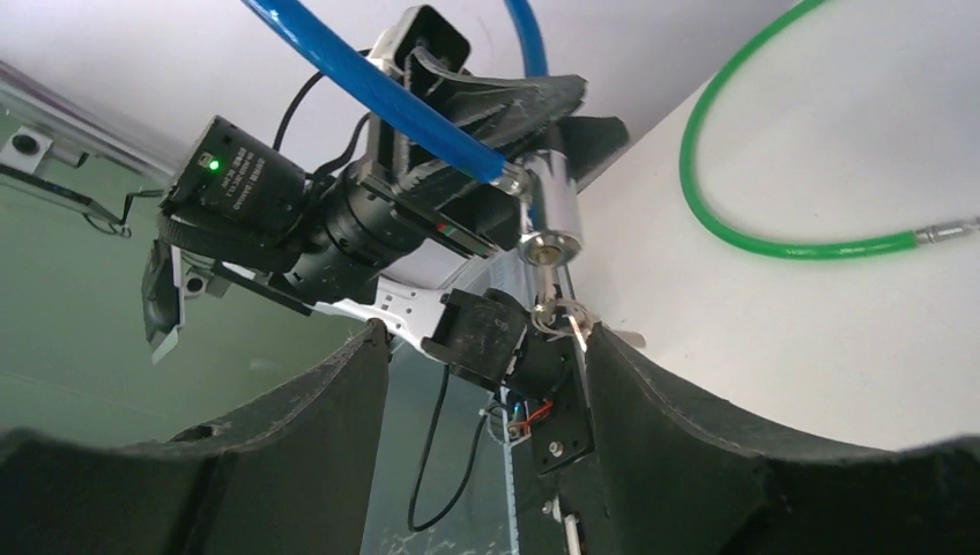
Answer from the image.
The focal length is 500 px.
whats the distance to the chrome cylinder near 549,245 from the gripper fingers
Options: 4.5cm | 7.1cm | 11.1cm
4.5cm
